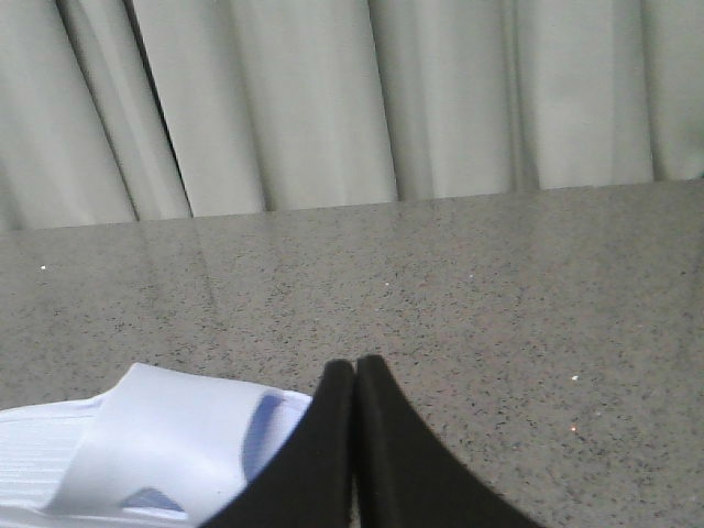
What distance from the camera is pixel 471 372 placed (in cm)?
35.5

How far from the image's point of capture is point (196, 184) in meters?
0.662

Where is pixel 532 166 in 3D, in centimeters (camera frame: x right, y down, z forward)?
(20.8, -10.1, 63.6)

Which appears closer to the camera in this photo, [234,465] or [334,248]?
[234,465]

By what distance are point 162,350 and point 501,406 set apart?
257 mm

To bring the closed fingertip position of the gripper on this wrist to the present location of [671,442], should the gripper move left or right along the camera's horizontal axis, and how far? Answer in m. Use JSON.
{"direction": "right", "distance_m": 0.165}

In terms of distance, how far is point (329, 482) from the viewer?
7.0cm

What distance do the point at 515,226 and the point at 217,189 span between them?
356 millimetres

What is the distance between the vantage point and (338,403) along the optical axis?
93mm

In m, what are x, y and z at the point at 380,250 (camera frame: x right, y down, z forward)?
(0.024, -0.002, 0.535)

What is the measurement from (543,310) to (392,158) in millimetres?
294

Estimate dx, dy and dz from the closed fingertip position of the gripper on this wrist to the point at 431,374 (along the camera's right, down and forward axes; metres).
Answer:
(0.049, 0.049, 0.240)

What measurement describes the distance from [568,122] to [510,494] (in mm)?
450

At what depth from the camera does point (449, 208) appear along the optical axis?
0.614m

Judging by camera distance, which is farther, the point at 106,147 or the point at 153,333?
the point at 106,147

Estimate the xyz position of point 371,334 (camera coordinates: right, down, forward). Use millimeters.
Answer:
(11, 62, 406)

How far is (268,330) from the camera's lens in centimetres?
42.8

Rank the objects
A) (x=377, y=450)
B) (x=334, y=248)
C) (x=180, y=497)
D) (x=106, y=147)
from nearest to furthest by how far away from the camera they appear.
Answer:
1. (x=377, y=450)
2. (x=180, y=497)
3. (x=334, y=248)
4. (x=106, y=147)

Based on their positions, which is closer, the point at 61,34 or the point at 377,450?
the point at 377,450

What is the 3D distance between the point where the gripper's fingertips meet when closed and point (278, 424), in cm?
20.7

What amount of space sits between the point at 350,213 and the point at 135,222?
28.1 centimetres

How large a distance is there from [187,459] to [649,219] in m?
0.473

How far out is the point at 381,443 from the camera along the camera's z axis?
8.0 centimetres

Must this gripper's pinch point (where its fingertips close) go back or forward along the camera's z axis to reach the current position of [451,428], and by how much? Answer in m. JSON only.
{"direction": "forward", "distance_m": 0.195}

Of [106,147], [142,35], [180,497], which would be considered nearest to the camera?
[180,497]

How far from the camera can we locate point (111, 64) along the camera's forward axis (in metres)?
0.609

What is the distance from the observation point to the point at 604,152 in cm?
60.4
